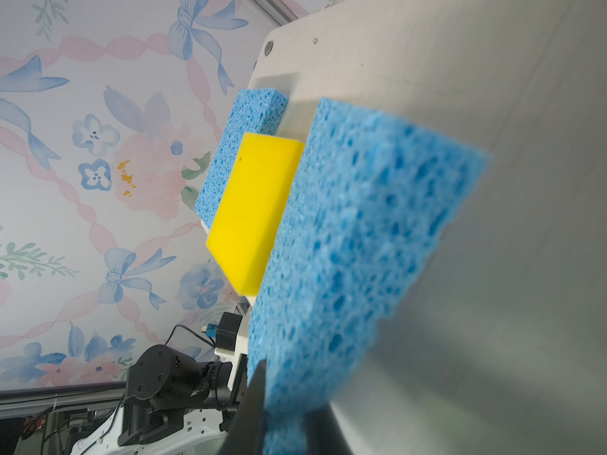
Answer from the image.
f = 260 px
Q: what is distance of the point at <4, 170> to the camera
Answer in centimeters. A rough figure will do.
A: approximately 41 cm
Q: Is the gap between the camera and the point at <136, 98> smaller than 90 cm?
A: yes
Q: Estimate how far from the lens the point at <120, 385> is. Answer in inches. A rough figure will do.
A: approximately 27 in
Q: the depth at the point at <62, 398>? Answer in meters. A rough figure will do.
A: approximately 0.59 m
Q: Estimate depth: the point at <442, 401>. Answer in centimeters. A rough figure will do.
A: approximately 9 cm
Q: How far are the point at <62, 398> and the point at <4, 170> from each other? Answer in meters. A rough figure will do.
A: approximately 0.53 m
